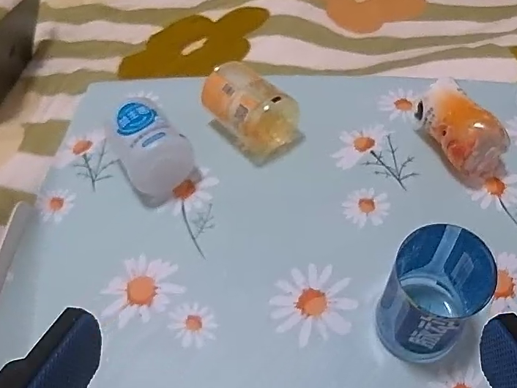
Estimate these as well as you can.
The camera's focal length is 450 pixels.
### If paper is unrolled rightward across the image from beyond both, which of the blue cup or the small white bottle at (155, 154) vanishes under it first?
the small white bottle

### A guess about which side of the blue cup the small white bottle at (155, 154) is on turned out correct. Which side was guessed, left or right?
left

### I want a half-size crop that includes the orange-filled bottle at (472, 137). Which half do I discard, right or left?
left

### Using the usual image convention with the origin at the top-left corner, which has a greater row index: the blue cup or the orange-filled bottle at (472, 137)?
the blue cup

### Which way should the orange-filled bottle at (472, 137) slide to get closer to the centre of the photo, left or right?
left

